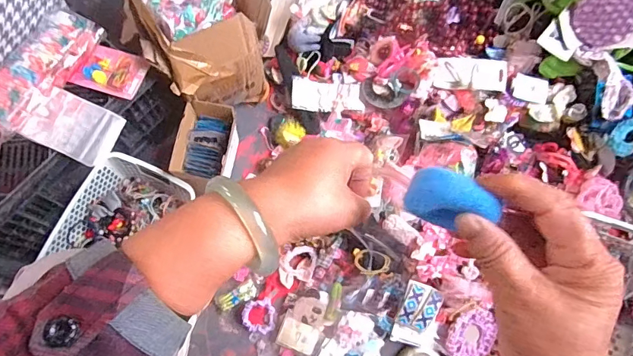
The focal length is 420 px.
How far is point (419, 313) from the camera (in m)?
0.710
